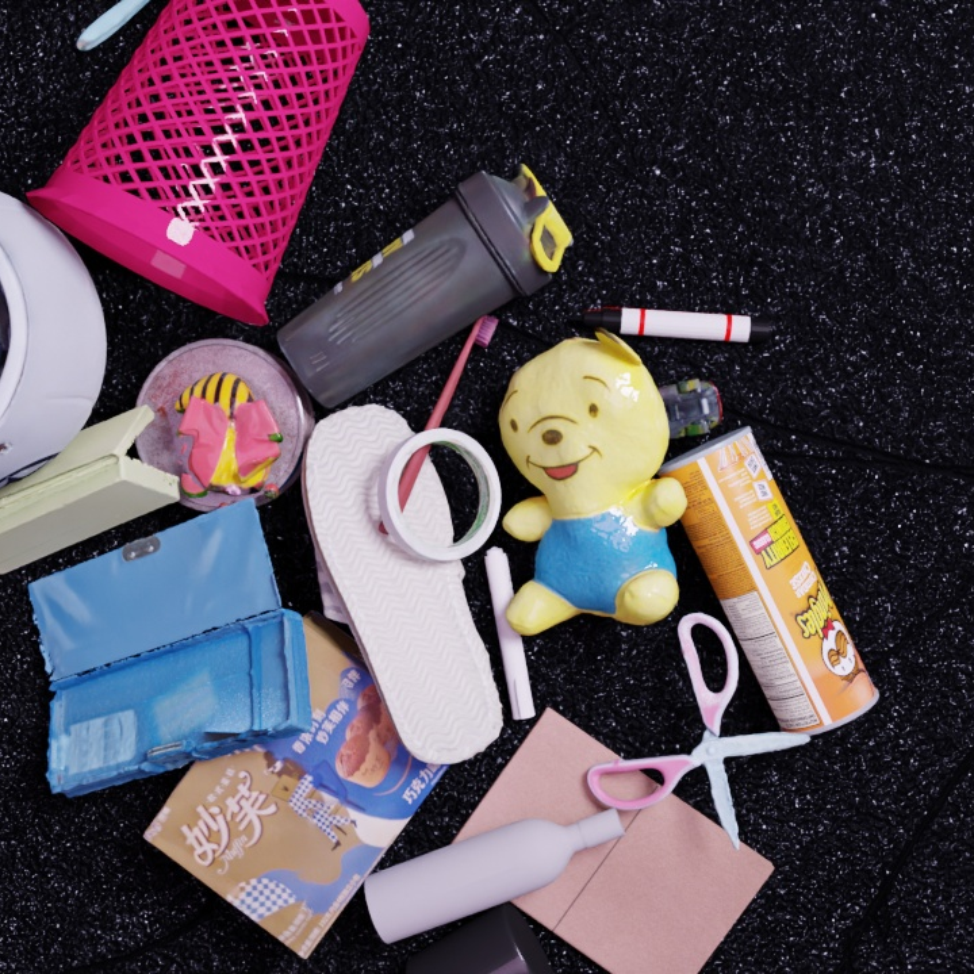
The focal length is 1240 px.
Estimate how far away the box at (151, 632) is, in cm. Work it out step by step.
Opposite edges: (51, 701), (302, 628)
True size parallel to the image plane ≈ 19.6 cm
Apparent size = √((302 - 51)² + (701 - 628)²) = 261 px
Distance = focal length × true size / apparent size = 1240 × 19.6 / 261 = 93.1 cm
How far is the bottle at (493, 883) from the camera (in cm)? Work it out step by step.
Opposite edges: (368, 912), (621, 822)
True size parallel to the image plane ≈ 20.1 cm
Apparent size = √((621 - 368)² + (912 - 822)²) = 269 px
Distance = focal length × true size / apparent size = 1240 × 20.1 / 269 = 92.7 cm
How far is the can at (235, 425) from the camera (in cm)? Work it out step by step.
Opposite edges: (137, 437), (309, 436)
True size parallel to the image plane ≈ 13.1 cm
Apparent size = √((309 - 137)² + (437 - 436)²) = 172 px
Distance = focal length × true size / apparent size = 1240 × 13.1 / 172 = 94.4 cm
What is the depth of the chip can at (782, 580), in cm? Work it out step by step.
Opposite edges: (700, 445), (836, 726)
True size parallel to the image plane ≈ 22.8 cm
Apparent size = √((836 - 700)² + (726 - 445)²) = 312 px
Distance = focal length × true size / apparent size = 1240 × 22.8 / 312 = 90.6 cm
